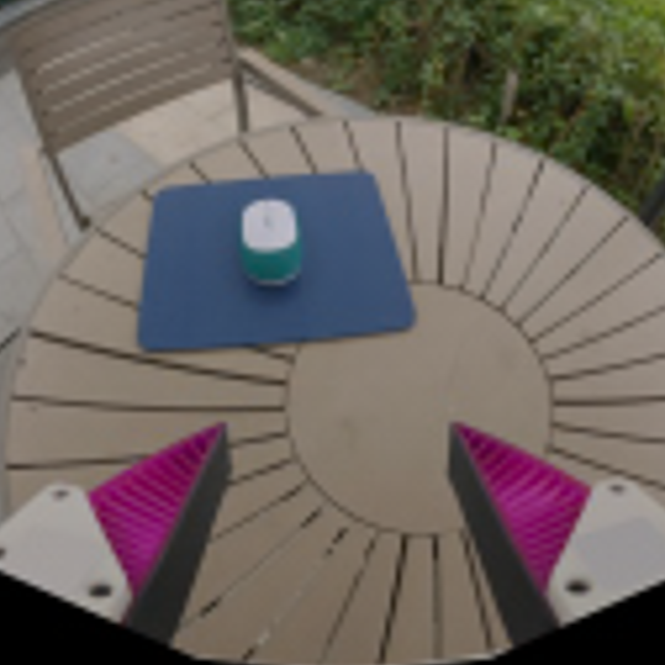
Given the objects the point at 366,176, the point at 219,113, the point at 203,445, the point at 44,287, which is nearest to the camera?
the point at 203,445

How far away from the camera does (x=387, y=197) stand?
503 millimetres

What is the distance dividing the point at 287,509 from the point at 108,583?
28.2cm

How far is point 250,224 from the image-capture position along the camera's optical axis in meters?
0.411

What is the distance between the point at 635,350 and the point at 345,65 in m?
1.915

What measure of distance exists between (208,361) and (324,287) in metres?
0.129

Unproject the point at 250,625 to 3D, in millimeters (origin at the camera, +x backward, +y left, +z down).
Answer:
(-292, 61, 225)

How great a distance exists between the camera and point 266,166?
0.519 m

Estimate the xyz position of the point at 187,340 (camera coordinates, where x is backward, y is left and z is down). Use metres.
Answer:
(-0.399, 0.129, 0.010)

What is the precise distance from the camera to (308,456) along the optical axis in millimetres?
362

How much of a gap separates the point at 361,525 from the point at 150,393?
205mm

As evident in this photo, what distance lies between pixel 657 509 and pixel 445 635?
11.29 inches

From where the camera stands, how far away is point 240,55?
87.7 centimetres

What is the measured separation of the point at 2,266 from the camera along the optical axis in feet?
4.228

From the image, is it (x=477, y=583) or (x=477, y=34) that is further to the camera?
(x=477, y=34)

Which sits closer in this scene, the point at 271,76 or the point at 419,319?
the point at 419,319

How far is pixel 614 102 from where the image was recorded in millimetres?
1151

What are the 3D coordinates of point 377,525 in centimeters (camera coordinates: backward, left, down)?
(-33.7, -3.3, 15.2)

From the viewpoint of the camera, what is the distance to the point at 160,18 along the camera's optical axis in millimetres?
720

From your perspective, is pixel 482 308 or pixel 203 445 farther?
pixel 482 308

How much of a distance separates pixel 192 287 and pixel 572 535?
0.397 meters

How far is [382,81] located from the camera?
70.41 inches

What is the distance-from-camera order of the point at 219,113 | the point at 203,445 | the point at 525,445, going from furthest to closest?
the point at 219,113 > the point at 525,445 > the point at 203,445
